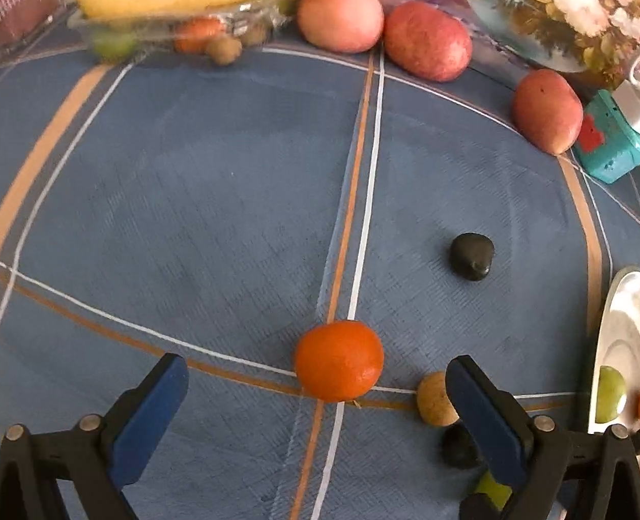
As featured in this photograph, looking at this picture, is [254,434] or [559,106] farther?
[559,106]

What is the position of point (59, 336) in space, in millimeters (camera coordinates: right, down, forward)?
(-132, 38, 114)

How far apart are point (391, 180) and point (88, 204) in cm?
17.7

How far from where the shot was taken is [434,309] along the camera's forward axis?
15.4 centimetres

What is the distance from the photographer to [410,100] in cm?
20.5

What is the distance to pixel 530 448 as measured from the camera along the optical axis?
0.178 ft

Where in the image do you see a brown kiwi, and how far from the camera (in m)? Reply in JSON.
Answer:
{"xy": [435, 398], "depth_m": 0.121}

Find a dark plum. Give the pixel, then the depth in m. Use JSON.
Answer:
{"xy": [460, 446], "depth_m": 0.117}

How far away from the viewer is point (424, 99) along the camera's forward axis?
0.209m

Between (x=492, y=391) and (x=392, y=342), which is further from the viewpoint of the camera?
(x=392, y=342)

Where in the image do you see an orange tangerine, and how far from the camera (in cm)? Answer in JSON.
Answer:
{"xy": [339, 360], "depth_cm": 10.8}

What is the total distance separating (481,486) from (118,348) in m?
0.195

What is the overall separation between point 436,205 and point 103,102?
0.791 feet

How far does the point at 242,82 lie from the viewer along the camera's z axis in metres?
0.186

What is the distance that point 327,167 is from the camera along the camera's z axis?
0.559ft

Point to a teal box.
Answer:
[610, 145]

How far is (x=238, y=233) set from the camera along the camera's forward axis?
149 mm

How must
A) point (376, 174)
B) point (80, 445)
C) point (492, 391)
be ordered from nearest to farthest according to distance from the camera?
point (80, 445), point (492, 391), point (376, 174)

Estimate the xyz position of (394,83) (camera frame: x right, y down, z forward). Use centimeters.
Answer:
(5.8, -13.6, 21.0)

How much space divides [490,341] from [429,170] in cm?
10.9

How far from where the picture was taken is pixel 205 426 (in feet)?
0.382
